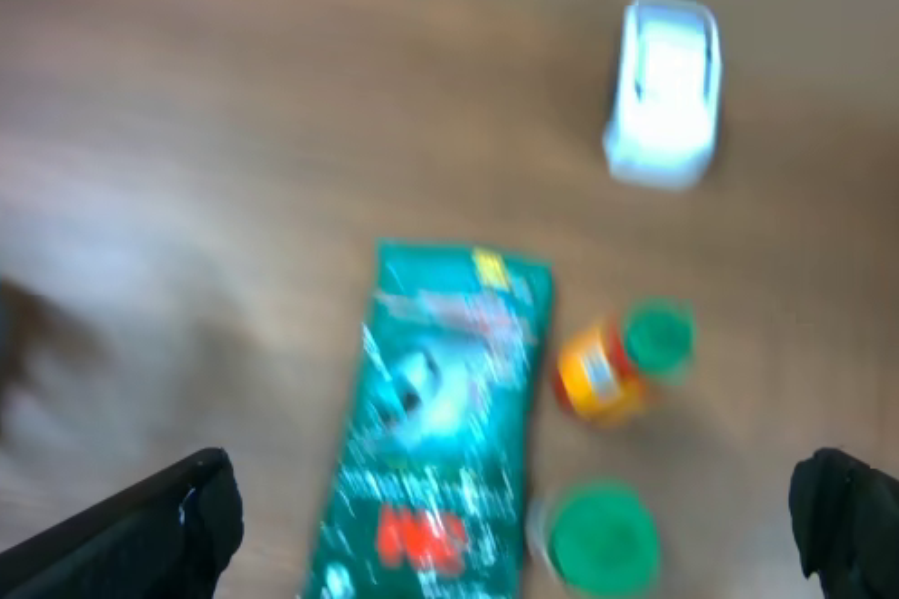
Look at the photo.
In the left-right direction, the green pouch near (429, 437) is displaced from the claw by 6.7 centimeters left.
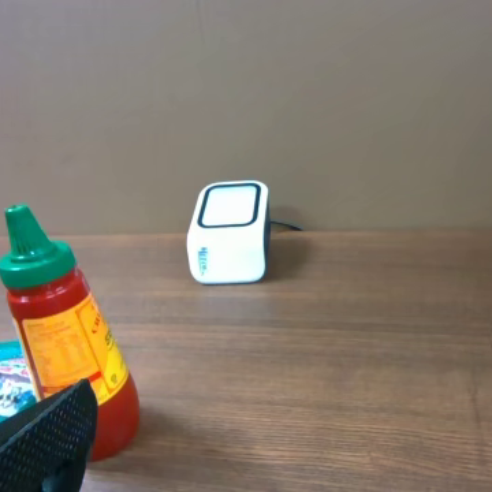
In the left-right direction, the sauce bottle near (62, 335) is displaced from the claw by 15.0 centimeters left.
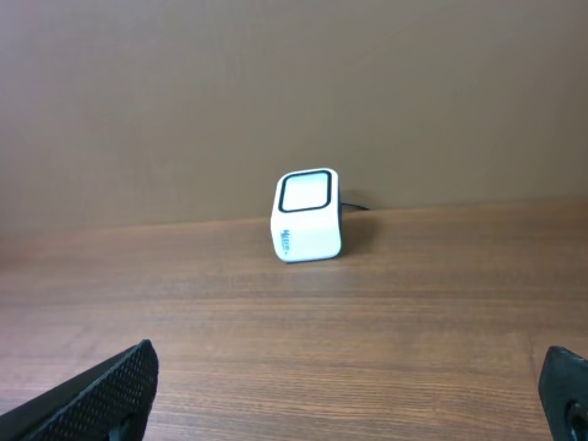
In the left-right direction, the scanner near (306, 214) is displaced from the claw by 5.7 centimeters left.
